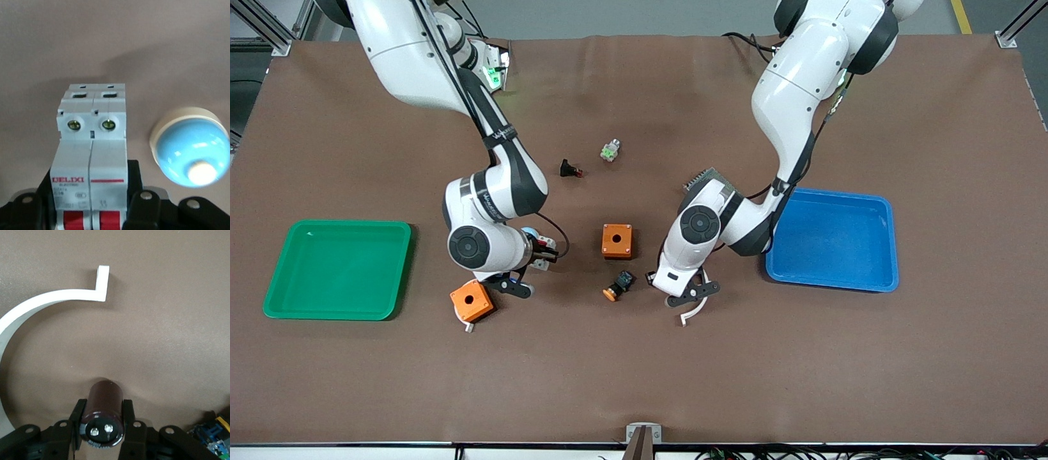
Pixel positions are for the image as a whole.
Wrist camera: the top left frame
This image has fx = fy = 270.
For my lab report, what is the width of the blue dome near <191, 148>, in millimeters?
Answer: The real-world width of the blue dome near <191, 148> is close to 60 millimetres.
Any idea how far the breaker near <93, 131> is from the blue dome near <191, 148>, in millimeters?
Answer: Taking depth into account, the breaker near <93, 131> and the blue dome near <191, 148> are 92 millimetres apart.
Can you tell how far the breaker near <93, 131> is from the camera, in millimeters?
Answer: In camera coordinates, the breaker near <93, 131> has a depth of 142 millimetres.
